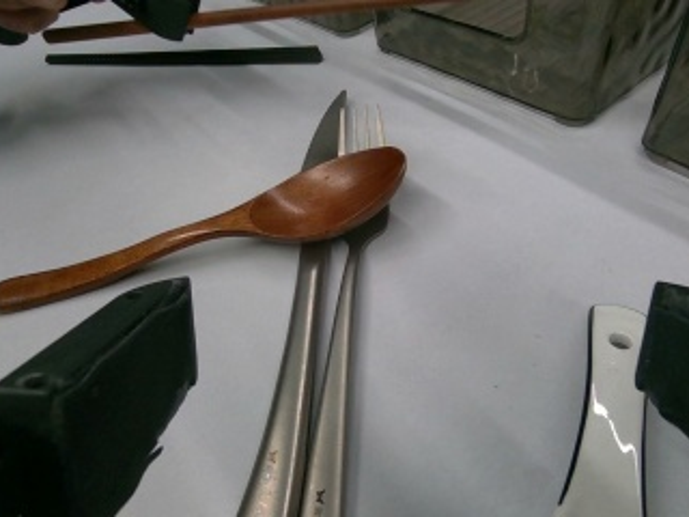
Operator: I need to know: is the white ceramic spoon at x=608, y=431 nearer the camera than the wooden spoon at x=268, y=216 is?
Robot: yes
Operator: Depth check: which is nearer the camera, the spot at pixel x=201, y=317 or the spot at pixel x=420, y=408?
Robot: The spot at pixel x=420, y=408 is the nearer one.
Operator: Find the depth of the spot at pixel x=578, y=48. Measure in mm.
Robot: It's 188 millimetres away.
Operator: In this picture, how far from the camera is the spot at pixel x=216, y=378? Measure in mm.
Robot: 160 millimetres.
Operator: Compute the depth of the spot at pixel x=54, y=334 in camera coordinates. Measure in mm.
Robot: Somewhere near 188 millimetres.
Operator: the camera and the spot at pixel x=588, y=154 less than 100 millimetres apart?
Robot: no
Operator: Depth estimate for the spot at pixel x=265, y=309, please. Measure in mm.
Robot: That's 175 millimetres.
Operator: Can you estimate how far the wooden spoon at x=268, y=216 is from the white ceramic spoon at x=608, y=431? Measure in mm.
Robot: About 133 millimetres apart.
